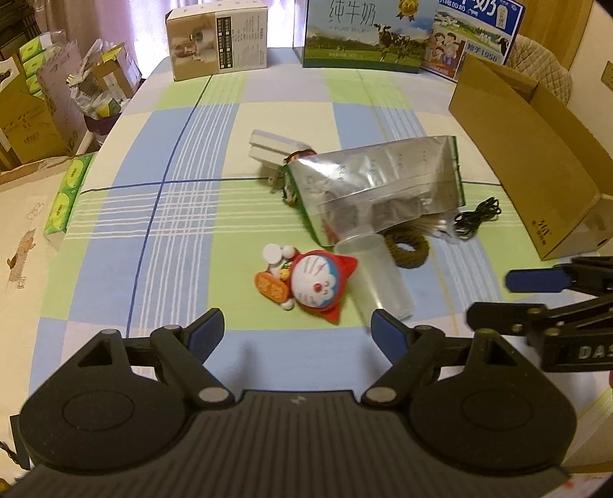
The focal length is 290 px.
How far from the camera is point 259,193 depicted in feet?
0.992

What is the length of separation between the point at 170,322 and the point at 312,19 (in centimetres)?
52.4

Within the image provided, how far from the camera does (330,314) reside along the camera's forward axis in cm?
21.9

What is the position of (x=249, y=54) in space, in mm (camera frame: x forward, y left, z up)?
(446, 91, 354)

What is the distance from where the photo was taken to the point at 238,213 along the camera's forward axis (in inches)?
11.24

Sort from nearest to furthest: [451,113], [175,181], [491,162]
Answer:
[175,181]
[491,162]
[451,113]

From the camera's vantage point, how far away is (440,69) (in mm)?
531

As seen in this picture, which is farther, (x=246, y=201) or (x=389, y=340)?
(x=246, y=201)

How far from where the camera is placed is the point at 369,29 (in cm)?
42.8

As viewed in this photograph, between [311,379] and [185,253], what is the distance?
0.525 feet

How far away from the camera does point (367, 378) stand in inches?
7.92

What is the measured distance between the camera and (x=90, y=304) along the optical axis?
8.49 inches

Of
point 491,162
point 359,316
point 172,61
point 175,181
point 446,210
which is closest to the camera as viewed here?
point 359,316

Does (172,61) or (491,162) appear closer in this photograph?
(491,162)

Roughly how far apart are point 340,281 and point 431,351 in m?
0.126

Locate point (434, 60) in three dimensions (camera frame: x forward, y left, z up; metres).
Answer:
(0.522, -0.324, 0.437)

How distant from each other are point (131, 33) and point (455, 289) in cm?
168.7

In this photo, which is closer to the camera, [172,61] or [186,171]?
[186,171]

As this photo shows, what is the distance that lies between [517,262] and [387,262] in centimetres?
18.9

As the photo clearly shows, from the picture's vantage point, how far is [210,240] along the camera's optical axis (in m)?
0.265

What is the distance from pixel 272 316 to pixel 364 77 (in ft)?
1.607

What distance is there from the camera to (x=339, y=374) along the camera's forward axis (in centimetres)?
20.3

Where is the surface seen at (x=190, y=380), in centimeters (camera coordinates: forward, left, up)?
(6.4, 2.8, -3.5)
